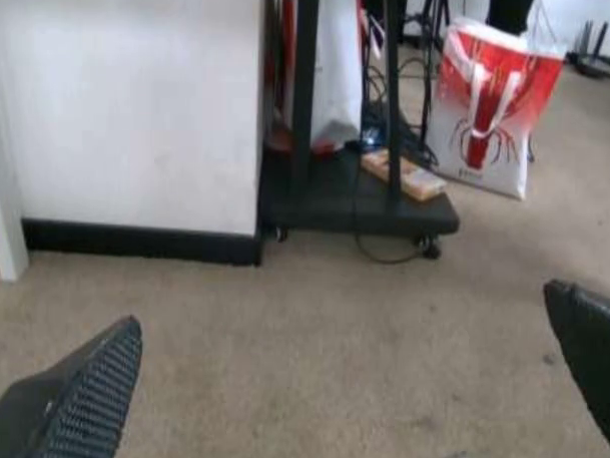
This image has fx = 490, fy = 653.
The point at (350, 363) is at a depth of 75 centimetres.
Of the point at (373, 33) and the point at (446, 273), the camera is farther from the point at (373, 33).
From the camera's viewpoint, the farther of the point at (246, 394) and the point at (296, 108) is the point at (296, 108).
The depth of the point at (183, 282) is 87 centimetres.
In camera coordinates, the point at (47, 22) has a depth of 77 centimetres.
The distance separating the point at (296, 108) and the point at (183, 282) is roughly 32 centimetres.
